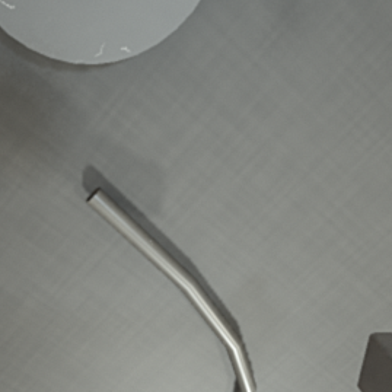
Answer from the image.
What distance is the surface at x=376, y=125 from the camera at?
Answer: Roughly 172 millimeters from the viewpoint.
What's the camera depth reading for the surface at x=297, y=95?
Answer: 164 millimeters or so.
How long would a straight line from the surface at x=336, y=262 to the surface at x=297, y=95 be?
Answer: ~64 millimeters
Checking: how far is the surface at x=336, y=262 from my camera right now?
Answer: That's 187 millimeters.
What's the straight distance from the surface at x=376, y=125 over to the surface at x=169, y=364?
Answer: Around 114 millimeters, point to point.
Let me check the distance from the surface at x=231, y=296 to the surface at x=200, y=266.
Answer: I get 18 millimeters.
Tell me how far into the scene the surface at x=200, y=266 sits, measured from the camera.
Answer: 178 millimeters, roughly.
What's the distance to the surface at x=169, y=364 from the camera position?
Answer: The depth is 190 millimeters.
